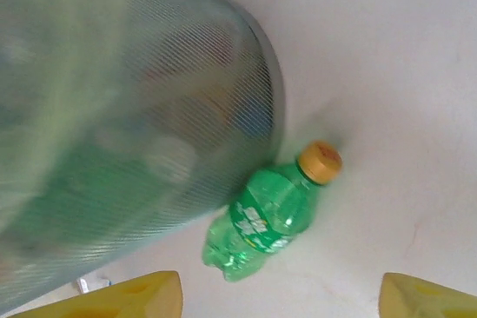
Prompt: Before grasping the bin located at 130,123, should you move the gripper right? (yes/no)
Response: No

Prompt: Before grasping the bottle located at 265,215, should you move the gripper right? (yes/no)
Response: No

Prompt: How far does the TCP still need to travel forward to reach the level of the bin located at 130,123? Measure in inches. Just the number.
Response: 4.0

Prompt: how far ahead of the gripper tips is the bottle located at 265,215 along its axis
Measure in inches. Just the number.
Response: 5.8

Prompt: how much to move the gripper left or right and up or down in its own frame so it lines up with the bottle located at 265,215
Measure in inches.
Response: left by 0.4; down by 3.1

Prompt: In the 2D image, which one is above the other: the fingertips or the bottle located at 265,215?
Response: The bottle located at 265,215

